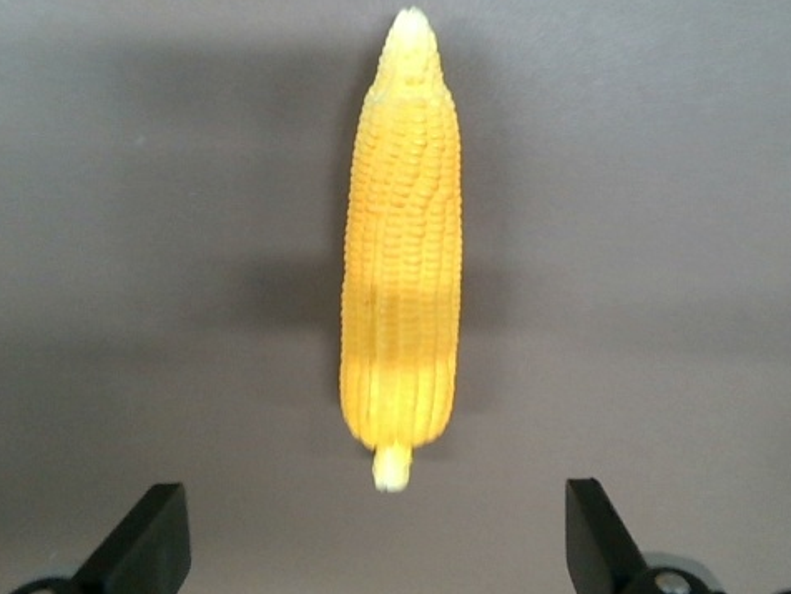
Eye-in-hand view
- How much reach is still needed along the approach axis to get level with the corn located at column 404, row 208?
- 8.7 cm
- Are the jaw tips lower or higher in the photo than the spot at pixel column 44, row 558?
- higher
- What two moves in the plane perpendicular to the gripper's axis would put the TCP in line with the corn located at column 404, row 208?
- 0.5 cm right, 6.7 cm up
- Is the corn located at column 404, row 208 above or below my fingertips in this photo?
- above
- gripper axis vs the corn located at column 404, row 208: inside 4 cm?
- no
